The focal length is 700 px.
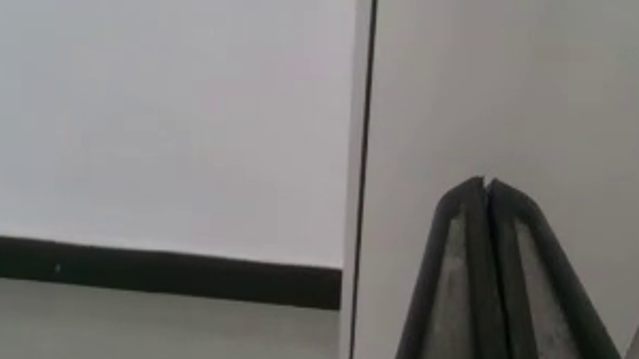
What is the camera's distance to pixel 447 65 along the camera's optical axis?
1.363 feet

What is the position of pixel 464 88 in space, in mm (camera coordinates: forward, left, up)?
(424, -89, 55)

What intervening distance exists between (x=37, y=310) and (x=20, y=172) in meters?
0.183

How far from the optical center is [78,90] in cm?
79.8

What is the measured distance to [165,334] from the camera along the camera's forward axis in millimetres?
898

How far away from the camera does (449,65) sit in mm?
415

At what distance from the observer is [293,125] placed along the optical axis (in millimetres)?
782

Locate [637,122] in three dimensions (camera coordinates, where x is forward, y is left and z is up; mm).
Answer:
(427, -203, 37)

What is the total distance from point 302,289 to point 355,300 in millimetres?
377

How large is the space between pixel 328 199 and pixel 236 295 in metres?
0.199

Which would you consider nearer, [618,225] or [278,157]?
[618,225]

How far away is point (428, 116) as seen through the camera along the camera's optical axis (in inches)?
17.21

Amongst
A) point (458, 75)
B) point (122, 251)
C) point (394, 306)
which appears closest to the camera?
point (458, 75)

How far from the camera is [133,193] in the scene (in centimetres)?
86.8

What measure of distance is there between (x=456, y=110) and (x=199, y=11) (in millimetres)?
375

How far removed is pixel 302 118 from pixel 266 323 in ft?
0.942

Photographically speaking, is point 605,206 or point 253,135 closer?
point 605,206

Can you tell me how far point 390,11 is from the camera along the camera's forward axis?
400mm

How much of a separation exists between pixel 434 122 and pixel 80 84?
0.482 meters

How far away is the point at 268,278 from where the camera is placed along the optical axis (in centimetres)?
90.8

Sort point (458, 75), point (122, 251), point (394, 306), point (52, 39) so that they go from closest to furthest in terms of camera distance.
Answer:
1. point (458, 75)
2. point (394, 306)
3. point (52, 39)
4. point (122, 251)

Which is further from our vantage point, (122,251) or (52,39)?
(122,251)

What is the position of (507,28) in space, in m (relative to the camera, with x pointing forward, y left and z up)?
(0.399, -0.109, 0.087)
